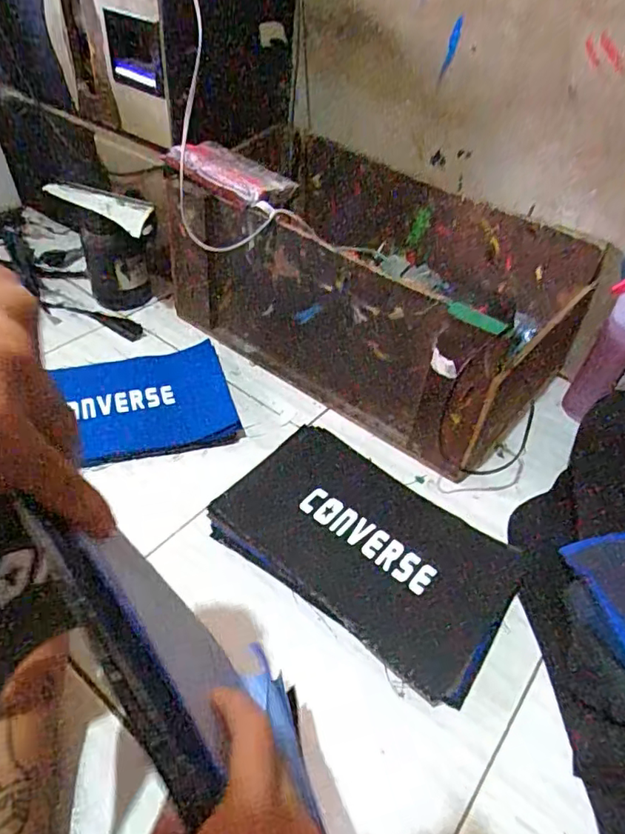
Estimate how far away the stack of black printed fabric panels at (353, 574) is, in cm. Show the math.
Edges: (252, 469), (489, 650)
Real size ≈ 34.5 cm
Apparent size = √((489 − 252)² + (650 − 469)²) = 298 px
Focal length ≈ 550 px
Depth = focal length × real size / apparent size = 550 × 34.5 / 298 = 63.7 cm
